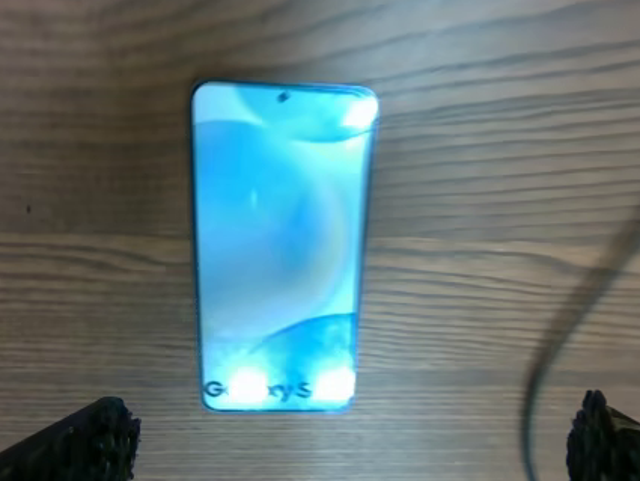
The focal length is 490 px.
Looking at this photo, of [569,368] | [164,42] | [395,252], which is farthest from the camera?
[569,368]

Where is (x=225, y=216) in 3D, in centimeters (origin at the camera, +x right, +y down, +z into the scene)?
(-4.0, -1.0, 21.5)

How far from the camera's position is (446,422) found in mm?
265

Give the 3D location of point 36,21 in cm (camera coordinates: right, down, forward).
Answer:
(-10.8, -8.4, 19.8)

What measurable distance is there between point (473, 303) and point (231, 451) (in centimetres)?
15.2

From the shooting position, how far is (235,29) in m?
0.201

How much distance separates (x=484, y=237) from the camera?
9.10 inches

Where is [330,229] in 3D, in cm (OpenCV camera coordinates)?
(0.5, -0.5, 21.8)

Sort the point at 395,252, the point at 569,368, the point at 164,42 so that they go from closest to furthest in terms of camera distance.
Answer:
the point at 164,42, the point at 395,252, the point at 569,368

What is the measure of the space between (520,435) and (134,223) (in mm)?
234

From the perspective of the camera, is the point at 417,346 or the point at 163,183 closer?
the point at 163,183

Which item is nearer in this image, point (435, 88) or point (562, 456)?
point (435, 88)

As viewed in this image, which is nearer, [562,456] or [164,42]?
[164,42]

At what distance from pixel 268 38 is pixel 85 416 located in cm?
16.3

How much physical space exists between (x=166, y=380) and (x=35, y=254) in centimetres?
8.4

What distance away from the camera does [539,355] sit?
25.3cm

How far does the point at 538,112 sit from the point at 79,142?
199mm

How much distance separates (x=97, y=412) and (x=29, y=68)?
0.169m

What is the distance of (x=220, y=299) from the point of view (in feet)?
0.744

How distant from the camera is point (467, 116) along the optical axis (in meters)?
0.214

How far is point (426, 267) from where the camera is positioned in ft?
0.771

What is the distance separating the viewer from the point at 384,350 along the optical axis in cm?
24.9

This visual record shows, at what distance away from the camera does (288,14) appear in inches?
7.85
